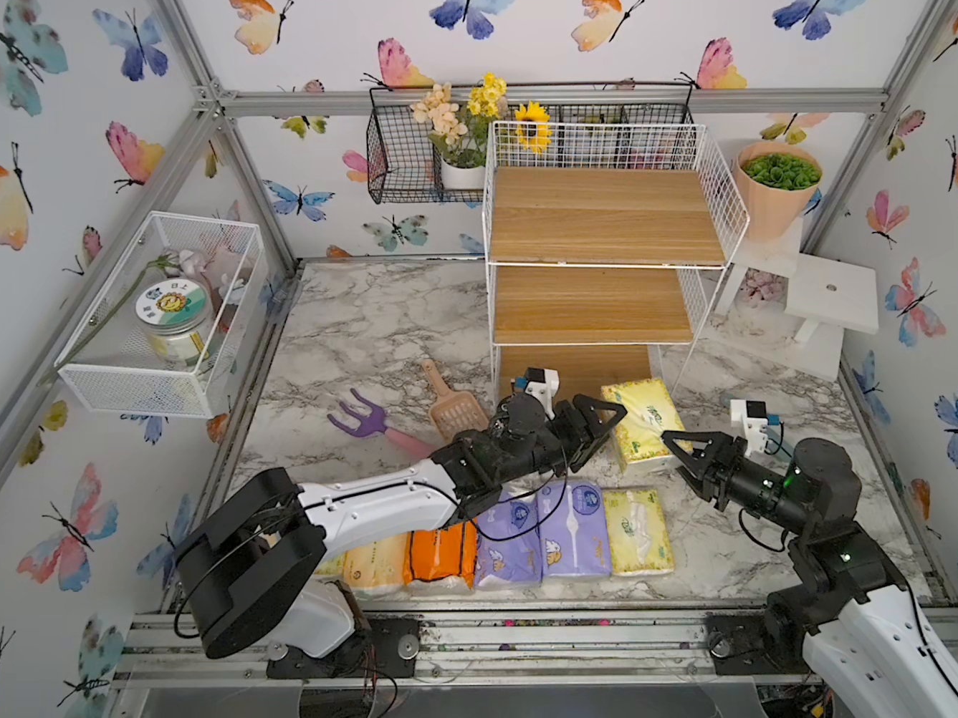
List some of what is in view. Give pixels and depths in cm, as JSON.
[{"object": "white small stand", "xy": [827, 298], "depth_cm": 95.4}, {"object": "aluminium base rail", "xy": [538, 644], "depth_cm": 76.2}, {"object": "pink pot green plant", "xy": [775, 185], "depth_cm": 85.1}]
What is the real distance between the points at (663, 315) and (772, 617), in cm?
41.3
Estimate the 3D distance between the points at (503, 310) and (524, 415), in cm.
25.2
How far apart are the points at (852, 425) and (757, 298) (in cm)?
28.1
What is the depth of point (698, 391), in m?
1.023
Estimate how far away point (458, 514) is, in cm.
59.9
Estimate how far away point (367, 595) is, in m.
0.773
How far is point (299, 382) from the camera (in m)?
1.037
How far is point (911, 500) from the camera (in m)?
0.934
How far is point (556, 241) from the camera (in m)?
0.678
